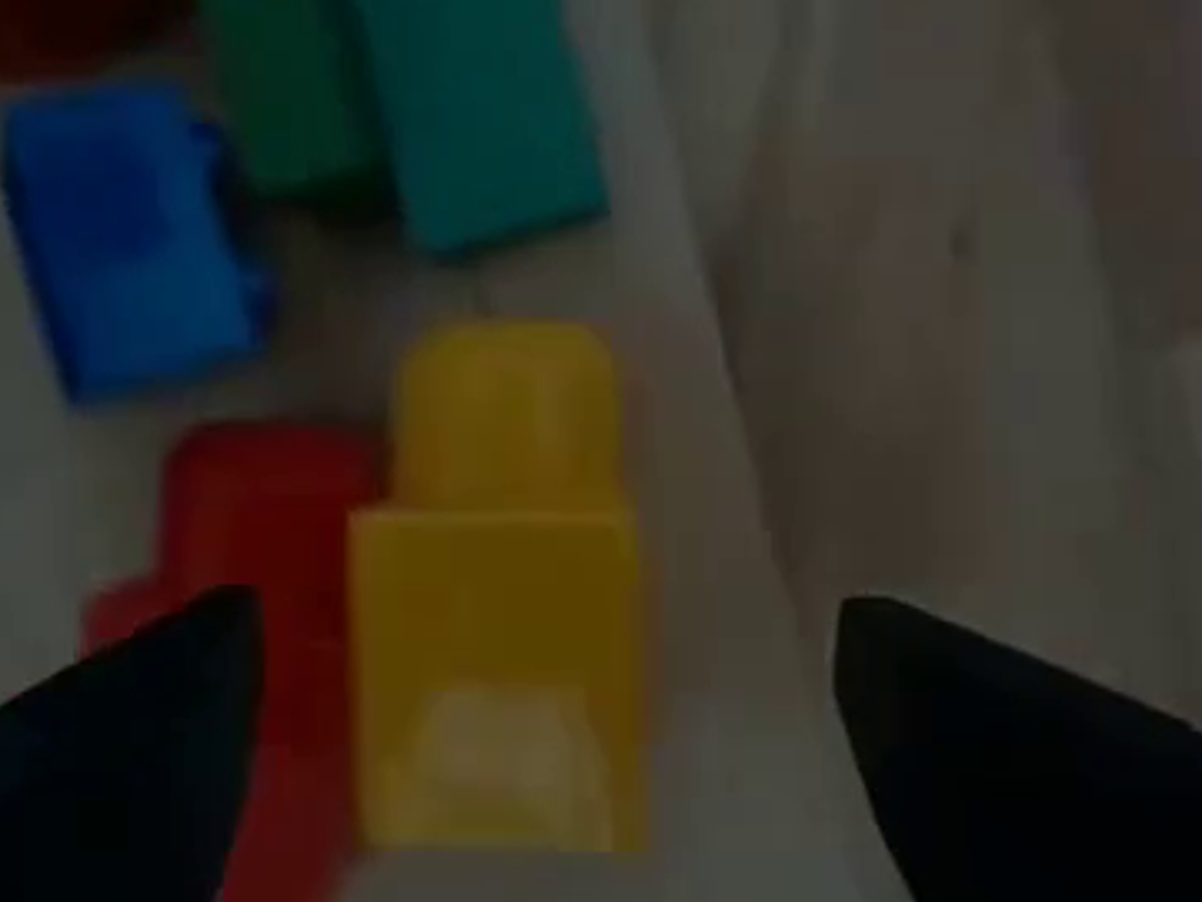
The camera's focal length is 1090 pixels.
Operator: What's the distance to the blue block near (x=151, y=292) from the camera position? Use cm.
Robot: About 12 centimeters from the camera.
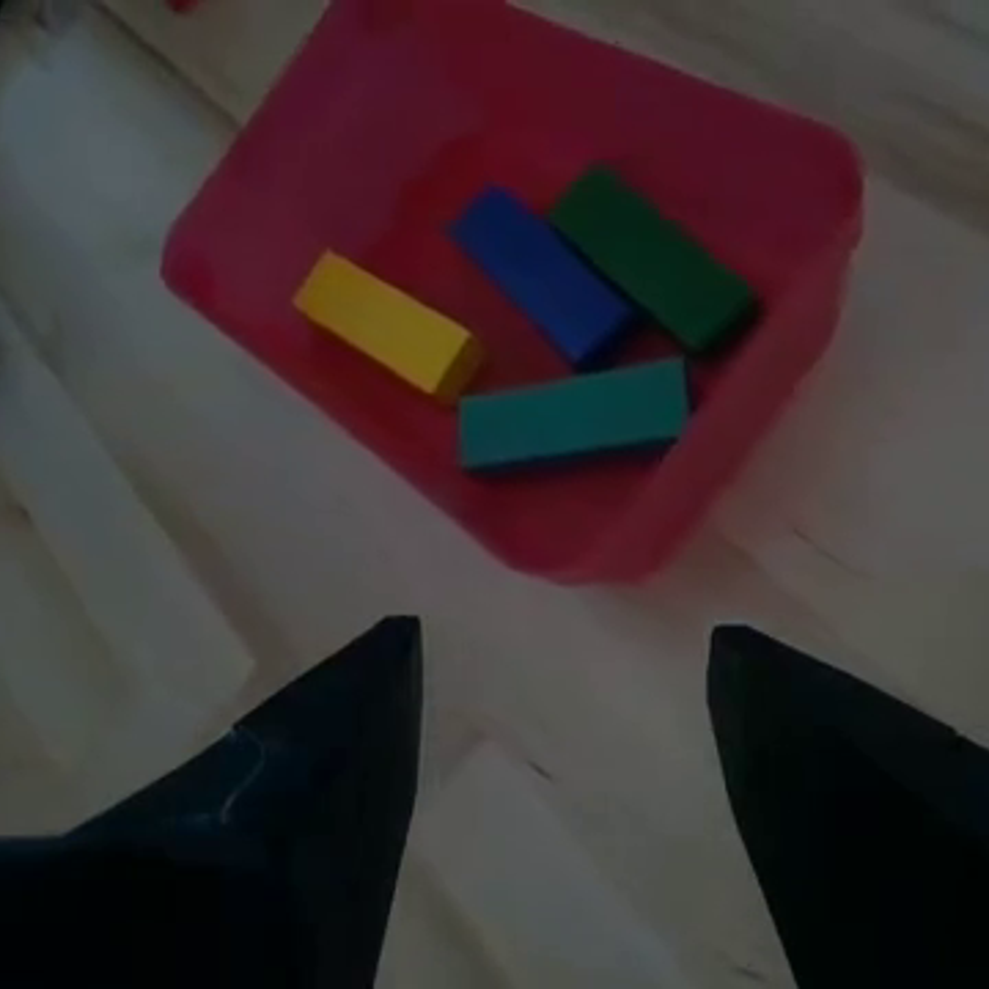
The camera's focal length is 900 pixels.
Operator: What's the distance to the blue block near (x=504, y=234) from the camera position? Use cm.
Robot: About 30 centimeters from the camera.
